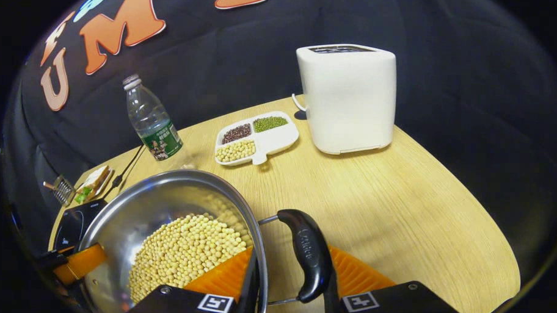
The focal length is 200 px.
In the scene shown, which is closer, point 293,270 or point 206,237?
point 293,270

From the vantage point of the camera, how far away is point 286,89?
600 millimetres

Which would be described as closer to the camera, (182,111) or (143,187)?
(143,187)

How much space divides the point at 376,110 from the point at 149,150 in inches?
13.71

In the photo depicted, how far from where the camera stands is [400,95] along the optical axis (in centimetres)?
56.4

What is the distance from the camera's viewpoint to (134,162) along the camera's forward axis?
1.518 feet

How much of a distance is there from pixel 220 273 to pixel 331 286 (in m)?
0.065

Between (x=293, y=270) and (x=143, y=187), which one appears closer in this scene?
(x=293, y=270)

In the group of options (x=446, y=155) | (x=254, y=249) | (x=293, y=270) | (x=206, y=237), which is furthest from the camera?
(x=446, y=155)

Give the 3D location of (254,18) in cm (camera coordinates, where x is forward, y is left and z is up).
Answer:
(43.7, 7.5, 46.4)

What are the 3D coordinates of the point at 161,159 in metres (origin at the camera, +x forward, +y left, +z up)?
(0.289, 0.198, -0.004)

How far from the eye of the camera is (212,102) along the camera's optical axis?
1.940 ft

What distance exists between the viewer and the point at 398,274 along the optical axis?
118 millimetres

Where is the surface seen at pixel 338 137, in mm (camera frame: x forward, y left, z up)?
(250, -79, 29)

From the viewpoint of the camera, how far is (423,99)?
50.7 cm

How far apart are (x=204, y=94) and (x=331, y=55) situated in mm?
494

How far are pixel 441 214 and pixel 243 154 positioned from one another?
29.5 cm

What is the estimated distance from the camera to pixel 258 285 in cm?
9.0

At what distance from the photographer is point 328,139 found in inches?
10.08

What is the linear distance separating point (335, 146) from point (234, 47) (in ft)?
1.559

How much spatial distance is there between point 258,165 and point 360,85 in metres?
0.200

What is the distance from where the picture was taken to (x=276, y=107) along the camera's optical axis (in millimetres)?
504

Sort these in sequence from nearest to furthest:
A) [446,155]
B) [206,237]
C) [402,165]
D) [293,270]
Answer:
[293,270] → [206,237] → [402,165] → [446,155]
